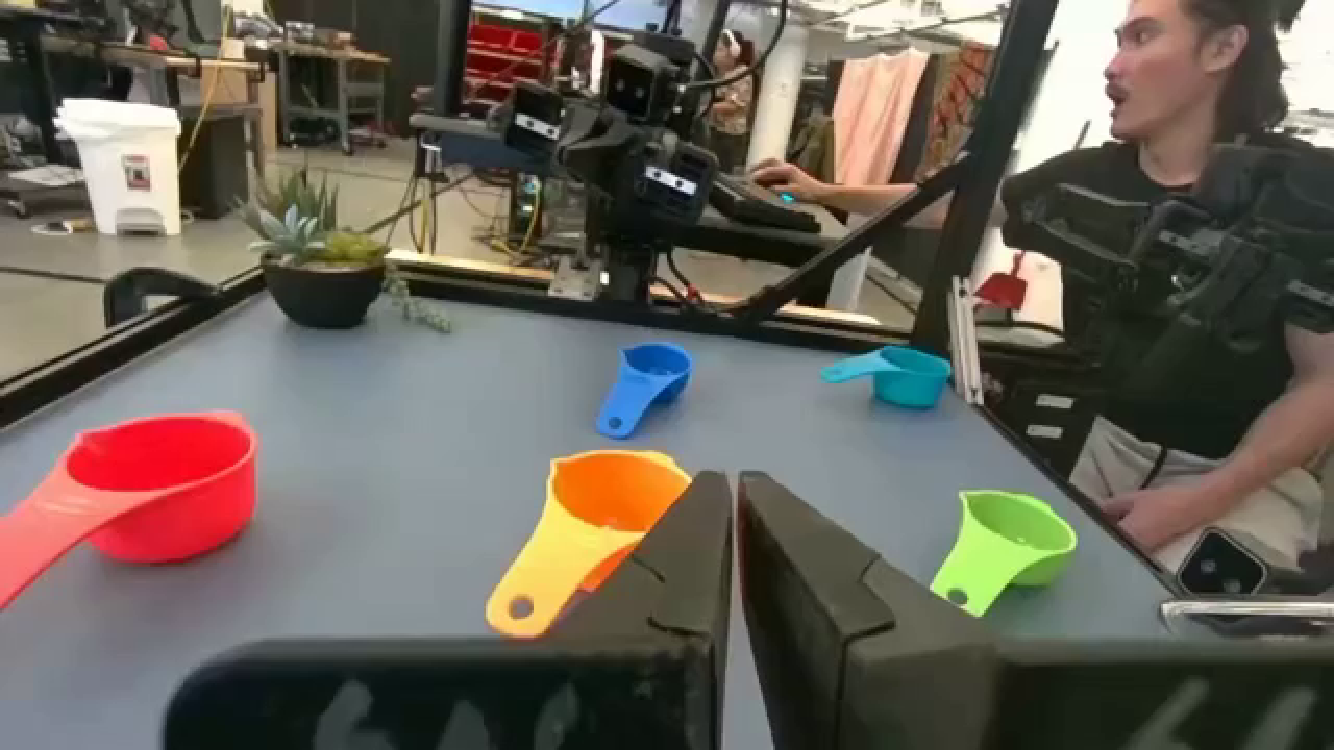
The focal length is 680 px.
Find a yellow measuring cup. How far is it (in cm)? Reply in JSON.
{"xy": [613, 488], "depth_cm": 37.9}
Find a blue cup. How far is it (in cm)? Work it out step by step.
Position in the image: (909, 371)
Edge pixels: (847, 359), (943, 388)
Size in pixels = sqrt((943 - 847)^2 + (388 - 359)^2) = 100 px
Physical size ≈ 9.5 cm
Depth = focal length * physical size / size in pixels = 680 * 9.5 / 100 = 64.6 cm
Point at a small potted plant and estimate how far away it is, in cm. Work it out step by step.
Position in the image: (326, 267)
Edge pixels: (288, 316), (373, 240)
Size in pixels = sqrt((373 - 288)^2 + (316 - 240)^2) = 114 px
Physical size ≈ 9.9 cm
Depth = focal length * physical size / size in pixels = 680 * 9.9 / 114 = 59.1 cm
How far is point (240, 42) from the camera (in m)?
4.396
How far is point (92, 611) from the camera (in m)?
0.285
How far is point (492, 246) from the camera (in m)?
4.032
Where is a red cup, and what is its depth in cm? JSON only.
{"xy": [132, 476], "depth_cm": 33.0}
